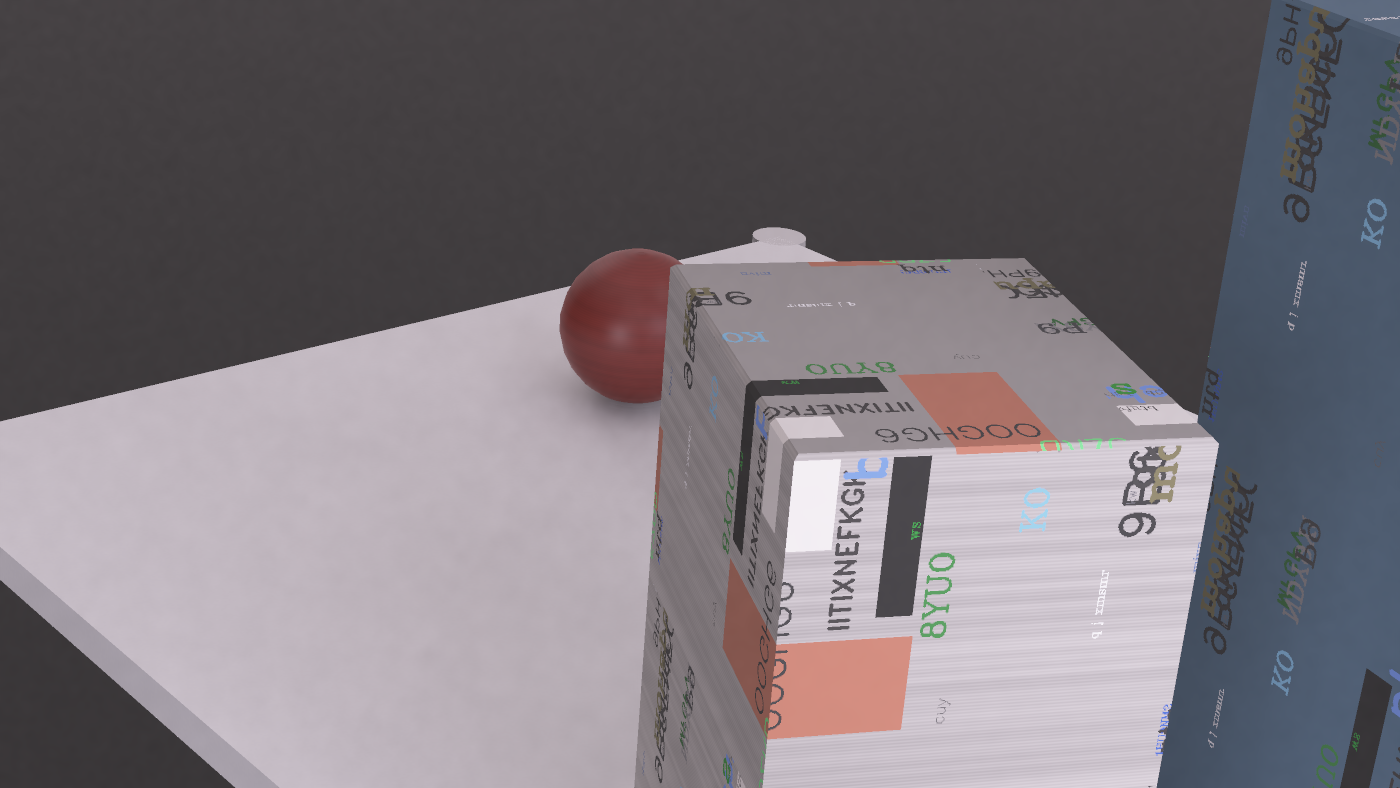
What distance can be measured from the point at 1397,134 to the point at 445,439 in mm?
300

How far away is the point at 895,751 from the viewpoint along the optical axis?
0.334m

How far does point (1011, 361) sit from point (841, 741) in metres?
0.066

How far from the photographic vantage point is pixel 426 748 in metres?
0.446

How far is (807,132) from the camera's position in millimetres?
2938

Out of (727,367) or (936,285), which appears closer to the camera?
(727,367)

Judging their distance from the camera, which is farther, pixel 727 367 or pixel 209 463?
pixel 209 463

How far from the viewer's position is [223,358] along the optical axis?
2105 mm

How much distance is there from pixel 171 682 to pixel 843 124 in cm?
257.7

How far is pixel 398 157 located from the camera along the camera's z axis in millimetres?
2714

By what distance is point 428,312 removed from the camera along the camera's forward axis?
2.251 m

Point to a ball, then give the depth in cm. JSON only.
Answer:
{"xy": [619, 324], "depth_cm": 58.6}

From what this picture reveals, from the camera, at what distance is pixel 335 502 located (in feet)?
1.783

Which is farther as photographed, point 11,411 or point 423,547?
point 11,411

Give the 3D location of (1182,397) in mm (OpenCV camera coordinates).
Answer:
(481, 3, 2185)

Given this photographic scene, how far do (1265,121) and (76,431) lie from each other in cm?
33.0

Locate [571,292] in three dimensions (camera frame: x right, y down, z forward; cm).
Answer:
(-3.5, -2.8, 59.9)

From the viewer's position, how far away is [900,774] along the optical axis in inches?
13.24
